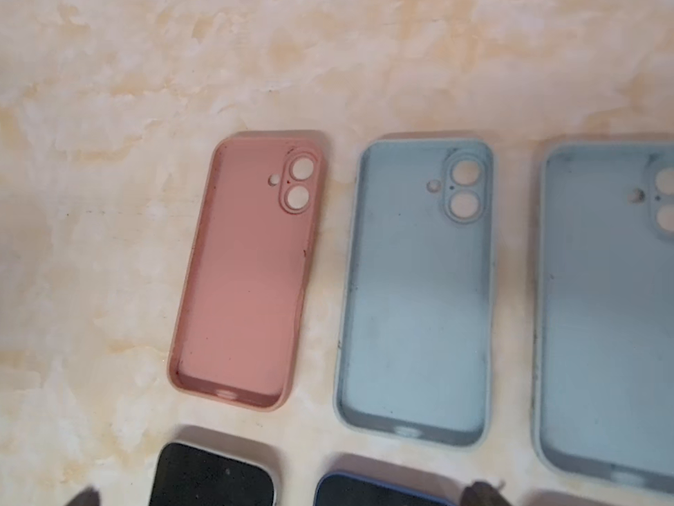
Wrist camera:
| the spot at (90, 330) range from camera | 29 cm. |
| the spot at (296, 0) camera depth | 32 cm. |
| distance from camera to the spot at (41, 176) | 33 cm. |
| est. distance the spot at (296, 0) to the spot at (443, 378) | 25 cm. |
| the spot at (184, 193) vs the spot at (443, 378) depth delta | 6 cm. |
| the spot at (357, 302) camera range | 26 cm. |
